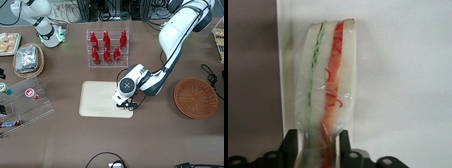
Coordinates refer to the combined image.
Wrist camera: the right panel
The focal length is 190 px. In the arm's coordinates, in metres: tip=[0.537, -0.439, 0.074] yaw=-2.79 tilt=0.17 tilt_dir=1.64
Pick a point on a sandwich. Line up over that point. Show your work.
Sandwich: at (326, 99)
Spot straight below the gripper: (319, 138)
Gap right in the picture ≈ 0.008 m
Gap up in the picture ≈ 0.039 m
Picture right, in the arm's axes = (cos(yaw), sin(yaw)) = (cos(-2.79), sin(-2.79)) = (-0.939, -0.344)
Picture up, in the arm's axes = (-sin(yaw), cos(yaw)) = (0.344, -0.939)
Move = gap right × picture right + gap up × picture up = 0.008 × (-0.939, -0.344) + 0.039 × (0.344, -0.939) = (0.006, -0.039) m
Goal = tip + move = (0.537, -0.439) + (0.006, -0.039) = (0.543, -0.478) m
Distance to move = √(0.006² + (-0.039)²) = 0.039 m
Lined up already (within 0.02 m)? 0.039 ≥ 0.02, so no
